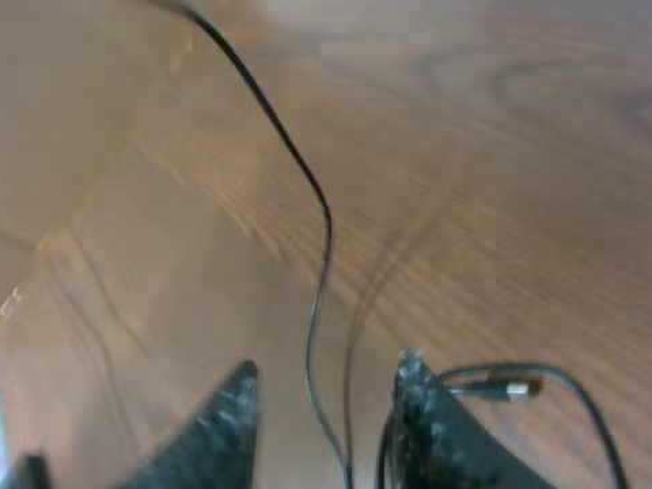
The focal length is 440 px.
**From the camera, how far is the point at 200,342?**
about 18.6 in

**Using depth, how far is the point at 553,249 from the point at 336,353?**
about 7.3 in

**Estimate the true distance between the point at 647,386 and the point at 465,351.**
about 4.1 in

